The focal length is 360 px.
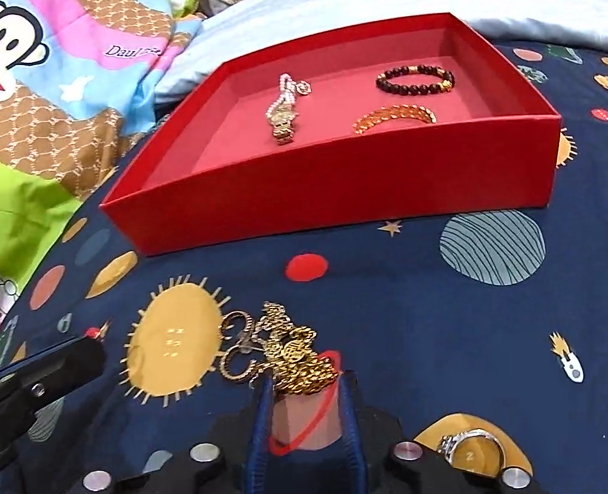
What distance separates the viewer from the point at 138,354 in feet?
0.549

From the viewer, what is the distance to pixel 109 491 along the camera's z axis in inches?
2.15

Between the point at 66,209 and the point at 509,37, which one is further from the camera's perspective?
the point at 66,209

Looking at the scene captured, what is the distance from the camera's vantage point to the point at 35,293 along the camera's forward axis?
0.262 meters

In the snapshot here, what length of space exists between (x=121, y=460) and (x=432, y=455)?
5.42 inches

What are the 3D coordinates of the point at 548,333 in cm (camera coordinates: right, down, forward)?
(9.2, 2.9, 10.8)

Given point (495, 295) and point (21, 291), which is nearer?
point (495, 295)

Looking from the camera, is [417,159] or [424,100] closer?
[417,159]

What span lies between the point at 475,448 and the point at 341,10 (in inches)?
21.19

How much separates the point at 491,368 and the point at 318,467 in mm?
71

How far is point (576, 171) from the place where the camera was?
15.5 cm

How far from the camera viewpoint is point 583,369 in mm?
93

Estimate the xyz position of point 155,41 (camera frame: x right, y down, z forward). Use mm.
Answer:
(-272, -394, 546)

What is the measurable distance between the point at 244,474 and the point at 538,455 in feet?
0.302

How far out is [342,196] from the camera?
163 mm

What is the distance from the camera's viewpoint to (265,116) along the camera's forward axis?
12.13 inches

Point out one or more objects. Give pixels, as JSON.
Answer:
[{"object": "silver ring", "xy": [469, 445]}]

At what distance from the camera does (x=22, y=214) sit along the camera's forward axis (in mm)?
308
